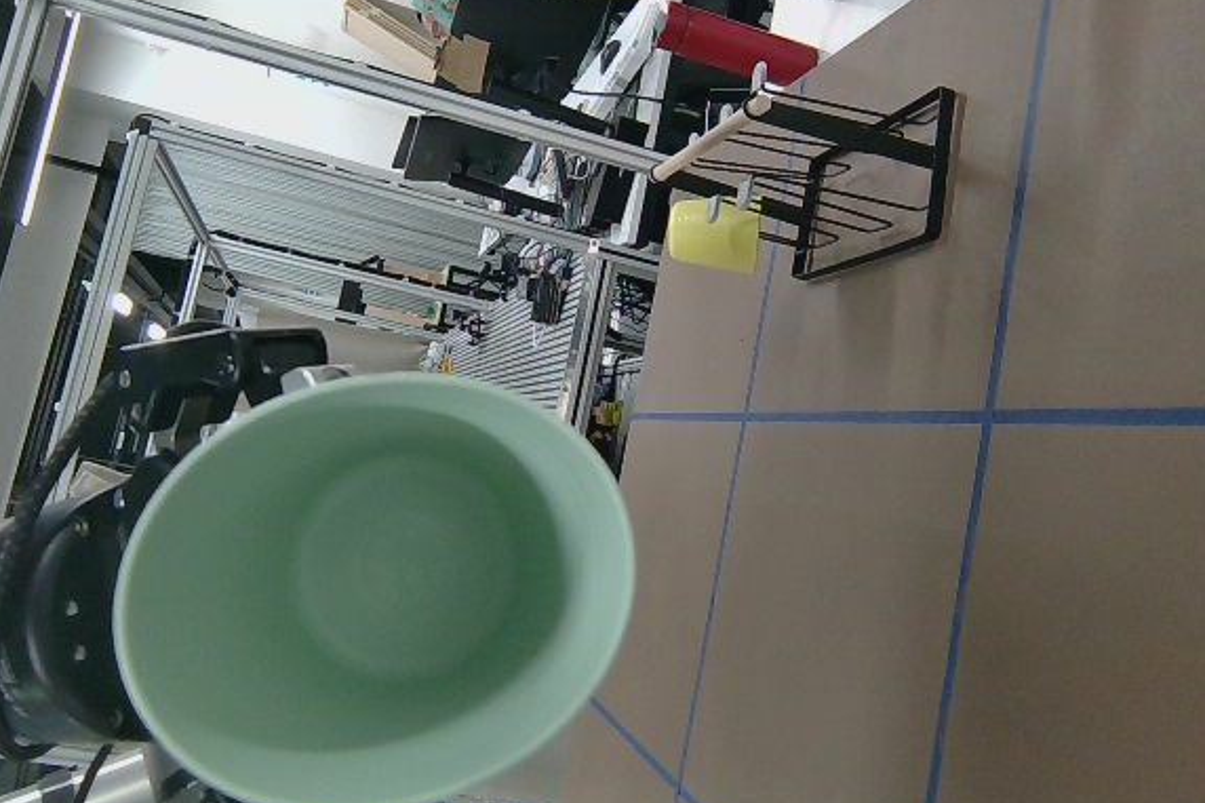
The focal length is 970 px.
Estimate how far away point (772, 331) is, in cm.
105.3
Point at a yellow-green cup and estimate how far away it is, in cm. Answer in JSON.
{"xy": [376, 586], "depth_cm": 21.7}
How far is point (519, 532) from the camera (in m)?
0.214
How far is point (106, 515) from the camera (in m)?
0.283
